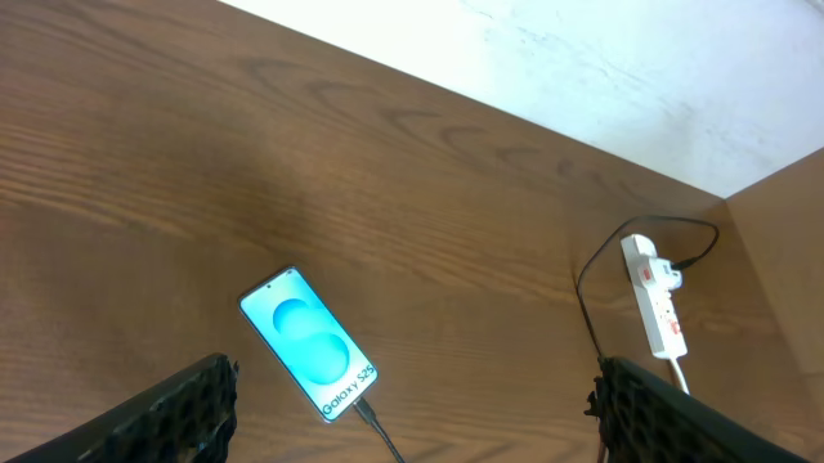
(1) If a horizontal line swept up the image from its bottom edge, which would it touch first, the phone or the white adapter?
[1] the white adapter
[2] the phone
Solution: [2] the phone
(2) Suppose the photo is turned upside down. Does the white adapter end up nearer the bottom than the phone?
[1] yes
[2] no
Solution: [1] yes
(3) If this photo were flipped top-to-bottom, on which side of centre would the white adapter be: left or right?
[1] left
[2] right
Solution: [2] right
(4) Would an on-camera flash light the phone less strongly than the white adapter?
[1] yes
[2] no
Solution: [2] no
(5) To switch this shot from landscape to portrait, suppose you rotate it a quarter turn to the right, clockwise. Would the white adapter then sit above or below the phone?
[1] above
[2] below
Solution: [2] below
(6) If a depth cutoff kept only the closer of the phone and the white adapter, would the phone be kept?
[1] yes
[2] no
Solution: [1] yes
